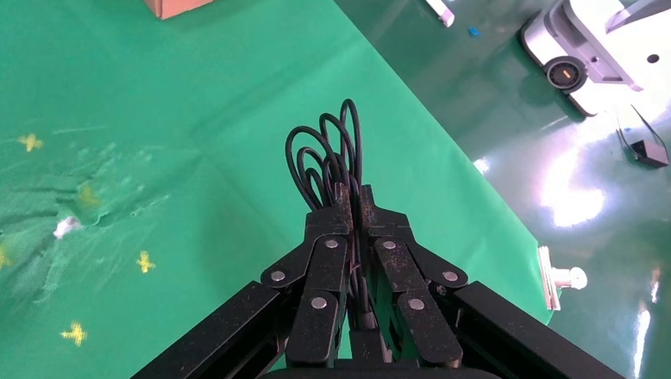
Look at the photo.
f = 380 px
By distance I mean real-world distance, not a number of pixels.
Calculate the distance from the spot at pixel (554, 94) to the spot at pixel (617, 44). roughly 0.105 meters
Calculate the distance from the spot at pixel (543, 90) to the spot at pixel (83, 6). roughly 0.640 meters
Calculate the distance from the spot at pixel (220, 295) to the spot at pixel (423, 348). roughly 0.248 meters
What's nearer the camera in this picture, the spot at pixel (220, 295) or the spot at pixel (423, 348)? the spot at pixel (423, 348)
Out of the spot at pixel (83, 6) and the spot at pixel (99, 224), which is closer in? the spot at pixel (99, 224)
Could you estimate how far the spot at pixel (617, 44) is from the camera? roughly 0.562 meters
